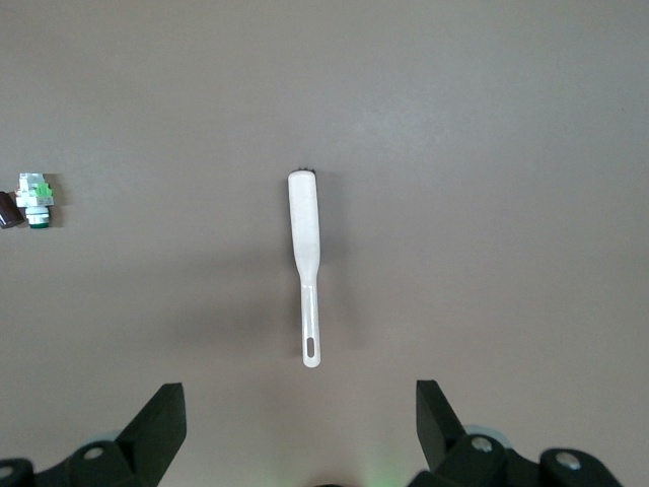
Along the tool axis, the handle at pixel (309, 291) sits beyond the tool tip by 412 millimetres.
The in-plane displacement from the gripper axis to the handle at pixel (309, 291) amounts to 11 millimetres left and 57 millimetres down.
